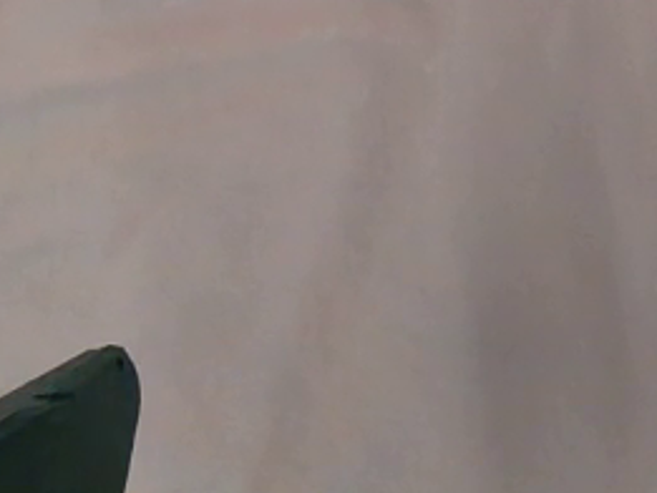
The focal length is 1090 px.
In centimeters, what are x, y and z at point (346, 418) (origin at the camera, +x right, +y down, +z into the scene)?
(0.5, 3.8, 24.2)

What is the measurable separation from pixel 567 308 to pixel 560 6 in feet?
0.23

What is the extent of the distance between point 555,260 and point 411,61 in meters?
0.06

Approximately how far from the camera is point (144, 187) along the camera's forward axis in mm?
268

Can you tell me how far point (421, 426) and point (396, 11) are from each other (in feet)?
0.32

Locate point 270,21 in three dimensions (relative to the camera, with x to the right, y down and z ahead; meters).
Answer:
(-0.013, -0.055, 0.267)

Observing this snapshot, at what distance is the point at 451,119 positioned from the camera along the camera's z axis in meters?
0.25

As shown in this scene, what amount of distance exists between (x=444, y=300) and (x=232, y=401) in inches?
2.10

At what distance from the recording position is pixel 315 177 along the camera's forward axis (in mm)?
255

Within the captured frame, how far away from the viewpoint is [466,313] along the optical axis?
0.24m

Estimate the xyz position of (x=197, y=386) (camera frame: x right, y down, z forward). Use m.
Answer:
(-0.029, 0.032, 0.254)

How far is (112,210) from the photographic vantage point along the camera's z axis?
0.884 ft

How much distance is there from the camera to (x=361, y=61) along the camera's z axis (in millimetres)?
258

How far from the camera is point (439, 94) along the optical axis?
0.25 metres

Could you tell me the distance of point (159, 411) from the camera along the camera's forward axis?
25.6 centimetres

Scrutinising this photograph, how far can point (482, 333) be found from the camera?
0.777 ft

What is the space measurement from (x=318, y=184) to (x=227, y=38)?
4.5 centimetres

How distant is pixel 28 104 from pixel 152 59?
0.111ft
